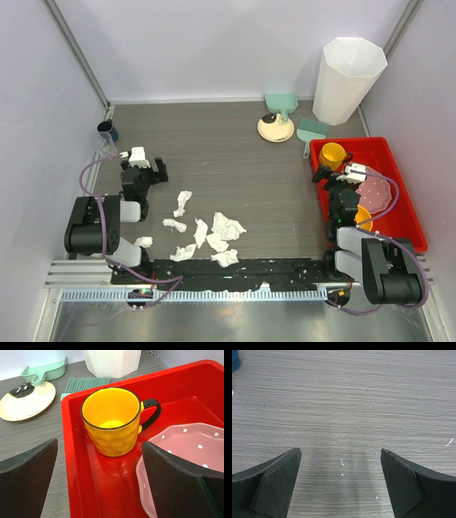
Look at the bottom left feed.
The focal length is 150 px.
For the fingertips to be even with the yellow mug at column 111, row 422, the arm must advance 11 cm.
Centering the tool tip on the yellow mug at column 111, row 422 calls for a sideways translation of 2 cm right.
